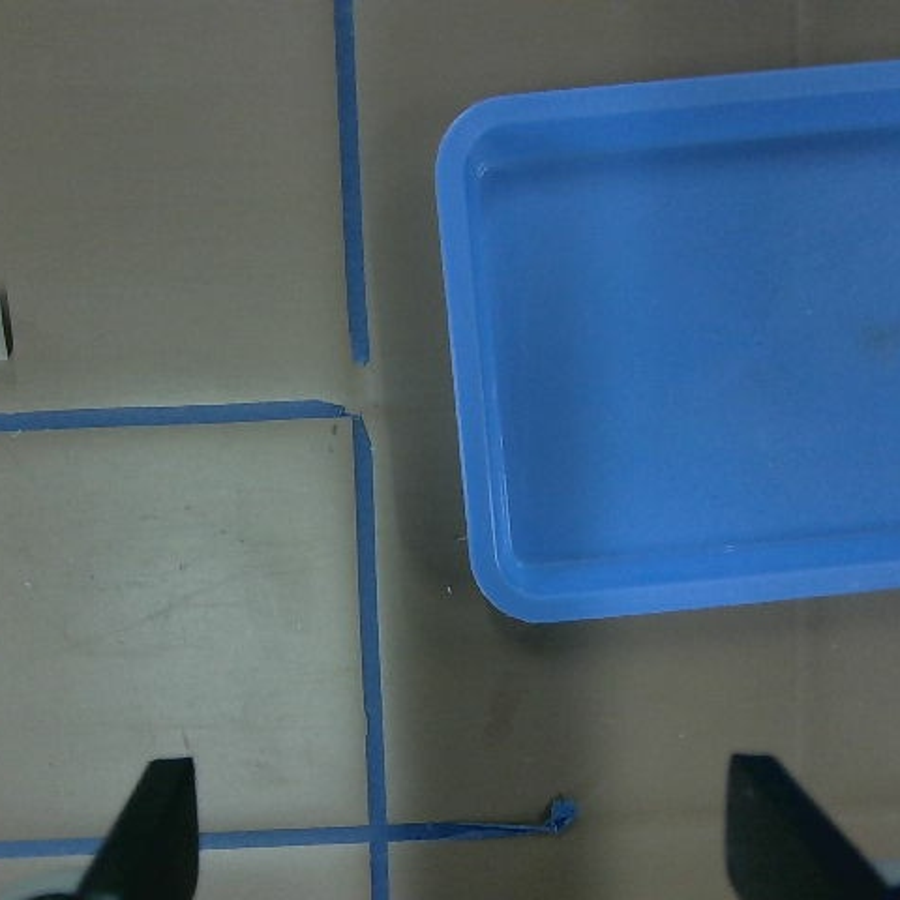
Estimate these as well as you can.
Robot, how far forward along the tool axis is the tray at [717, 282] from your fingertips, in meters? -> 0.322 meters.
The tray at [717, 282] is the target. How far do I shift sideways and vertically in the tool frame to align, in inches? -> Right: 6.1 inches; up: 4.5 inches.
